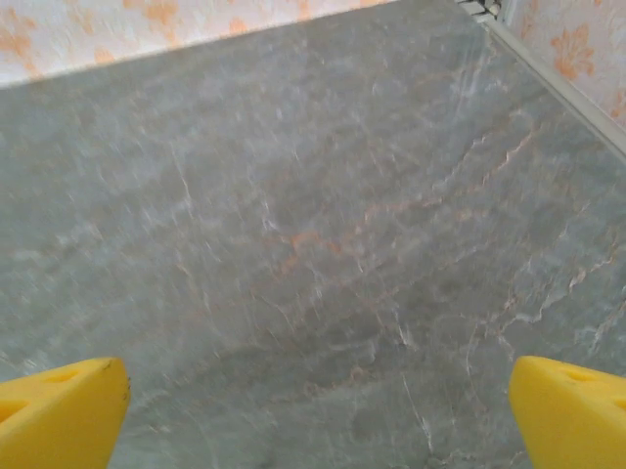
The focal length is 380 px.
- How far is the spot at pixel [408, 43] from me, looking through this camera?
- 33.8 cm.
- How far is the spot at pixel [380, 356] from me, looking through this camera?
- 18.1 cm.
- How far is the spot at pixel [185, 371] from me, looking through this camera?
- 18.6 cm.
- How far is the spot at pixel [379, 71] from me, looking through this camera?
- 31.7 cm.
- How far is the spot at pixel [248, 407] from me, looking through this camera?
- 17.3 cm.
